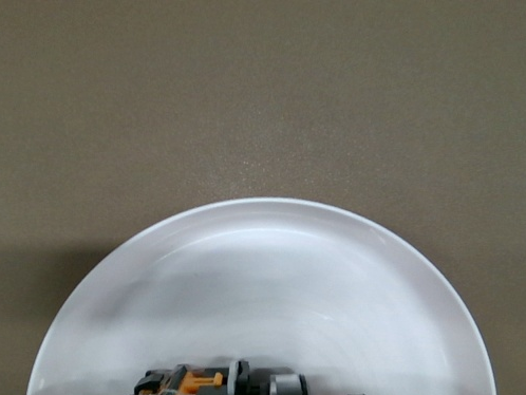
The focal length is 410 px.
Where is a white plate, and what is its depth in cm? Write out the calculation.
Pixel: (300, 285)
Edge pixels: (39, 352), (486, 352)
Size in the image = 486 - 39 = 447 px
Physical size: about 17.2 cm
Distance from the camera = focal length * physical size / size in the image = 410 * 17.2 / 447 = 15.8 cm
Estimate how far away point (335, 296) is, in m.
0.170
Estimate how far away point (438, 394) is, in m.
0.174
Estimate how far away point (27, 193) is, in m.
0.164
